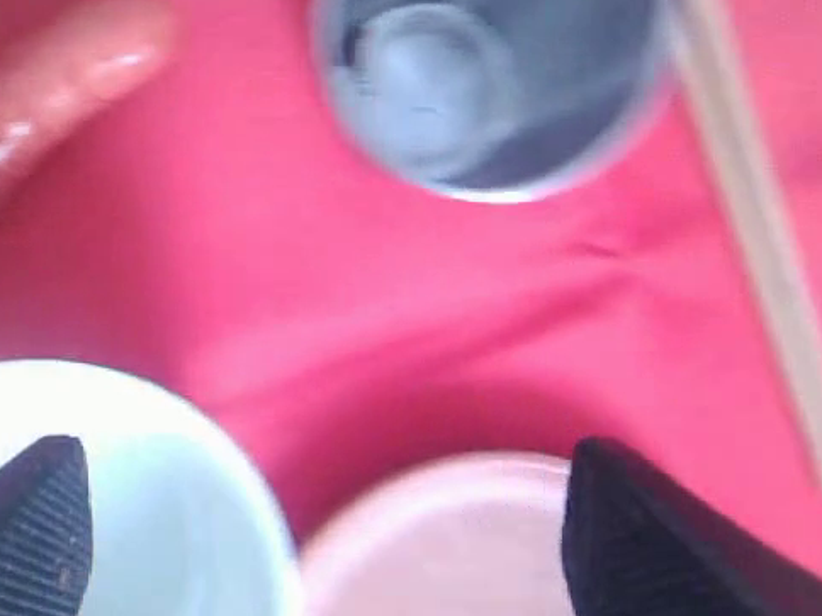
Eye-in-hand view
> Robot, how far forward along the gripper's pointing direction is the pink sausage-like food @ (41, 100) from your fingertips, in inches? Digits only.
5.0
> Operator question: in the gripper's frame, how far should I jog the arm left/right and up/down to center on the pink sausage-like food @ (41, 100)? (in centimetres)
left 7.6, then up 3.6
